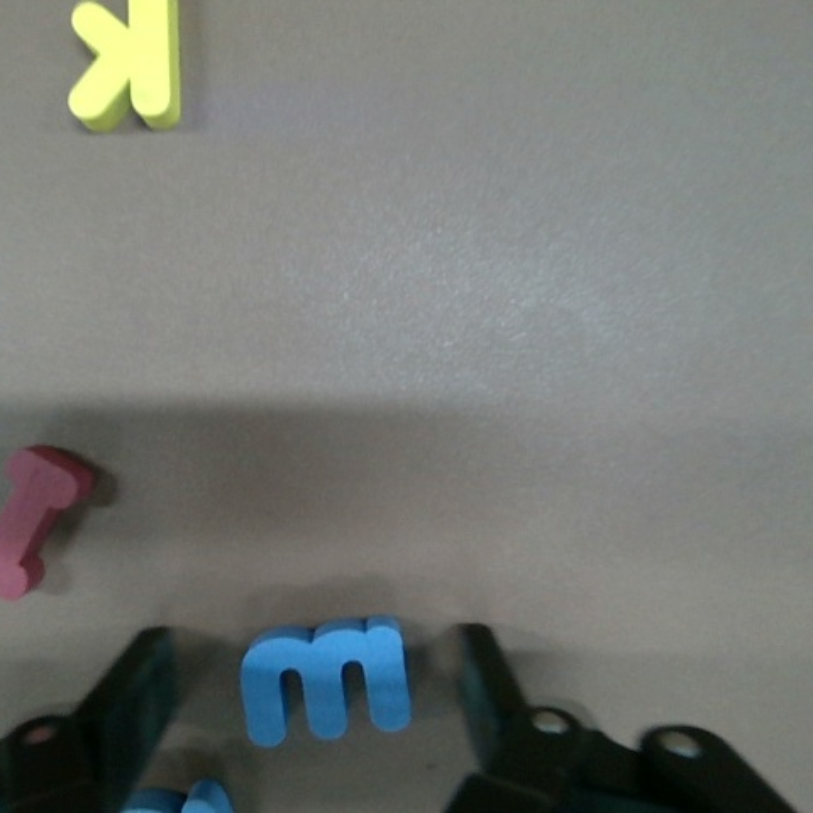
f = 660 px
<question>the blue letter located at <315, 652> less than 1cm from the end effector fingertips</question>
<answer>no</answer>
